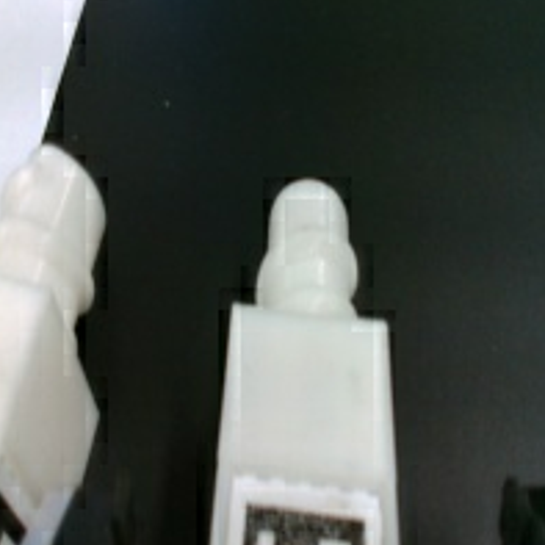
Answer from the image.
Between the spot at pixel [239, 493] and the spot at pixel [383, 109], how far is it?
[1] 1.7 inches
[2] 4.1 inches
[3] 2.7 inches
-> [2]
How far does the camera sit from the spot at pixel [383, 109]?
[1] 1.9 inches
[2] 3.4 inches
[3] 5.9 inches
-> [3]
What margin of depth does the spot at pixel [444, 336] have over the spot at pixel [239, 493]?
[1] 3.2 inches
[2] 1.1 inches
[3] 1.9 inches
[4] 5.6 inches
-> [3]
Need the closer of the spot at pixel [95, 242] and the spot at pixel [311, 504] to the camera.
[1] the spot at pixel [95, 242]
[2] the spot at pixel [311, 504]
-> [2]
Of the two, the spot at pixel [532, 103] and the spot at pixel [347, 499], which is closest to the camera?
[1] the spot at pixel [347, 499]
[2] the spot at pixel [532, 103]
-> [1]
